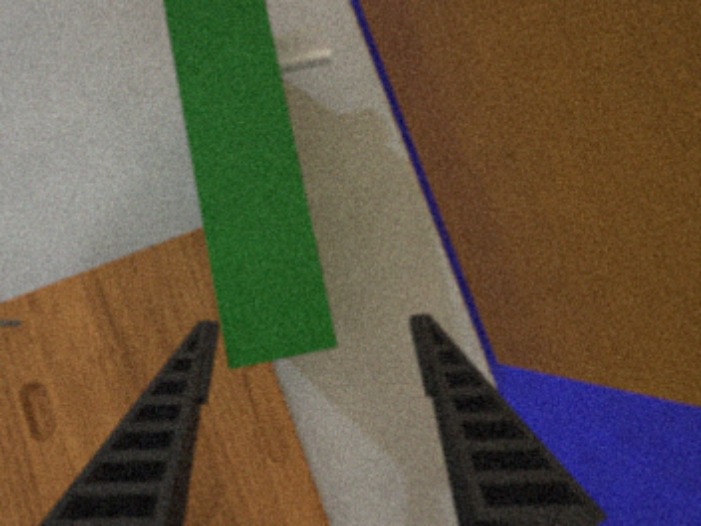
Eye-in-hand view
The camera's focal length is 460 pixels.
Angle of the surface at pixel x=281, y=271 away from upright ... 90°
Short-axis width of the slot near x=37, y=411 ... 0.7 inches
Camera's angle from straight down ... 9°
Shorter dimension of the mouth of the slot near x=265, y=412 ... 0.5 inches
